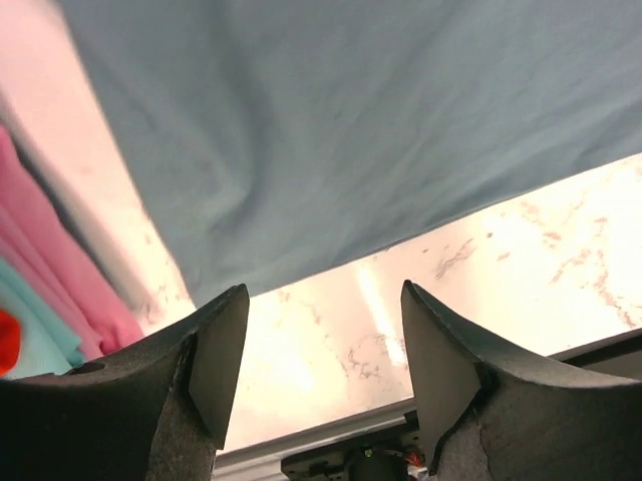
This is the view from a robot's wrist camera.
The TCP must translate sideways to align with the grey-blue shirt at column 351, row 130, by 1.6 centimetres to the right.
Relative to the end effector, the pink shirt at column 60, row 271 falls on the left.
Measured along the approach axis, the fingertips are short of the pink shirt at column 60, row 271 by 4.6 centimetres.
